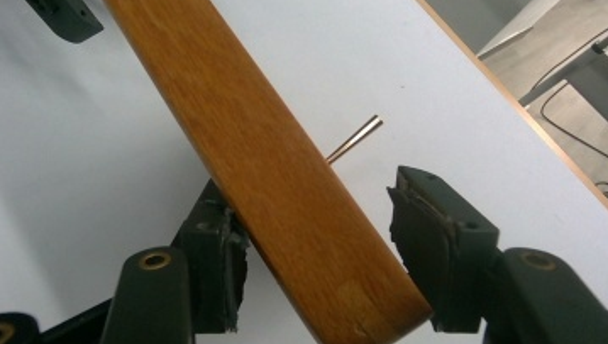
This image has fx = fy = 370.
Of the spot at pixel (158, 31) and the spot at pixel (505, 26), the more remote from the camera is the spot at pixel (505, 26).
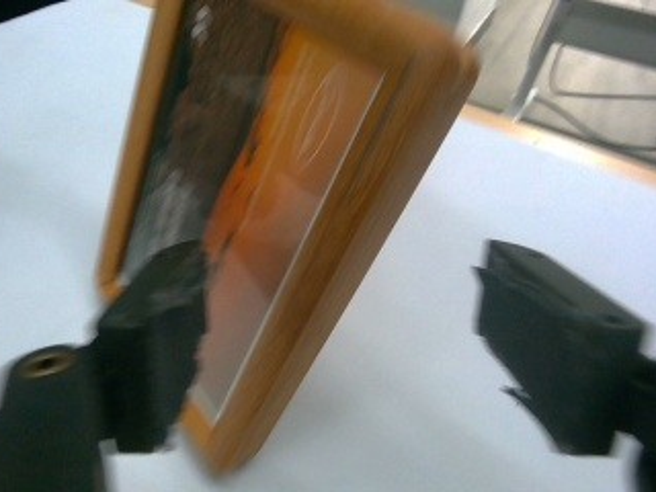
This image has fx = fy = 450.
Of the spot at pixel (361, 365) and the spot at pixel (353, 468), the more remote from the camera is the spot at pixel (361, 365).
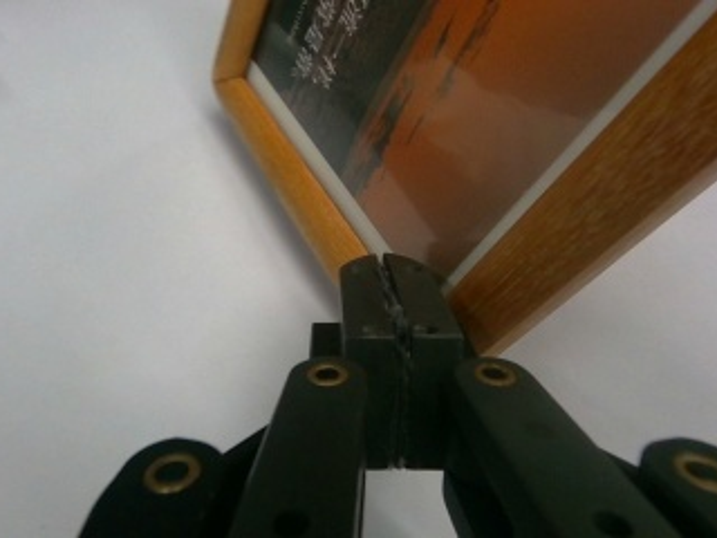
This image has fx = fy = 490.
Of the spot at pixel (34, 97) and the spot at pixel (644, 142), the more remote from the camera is the spot at pixel (34, 97).
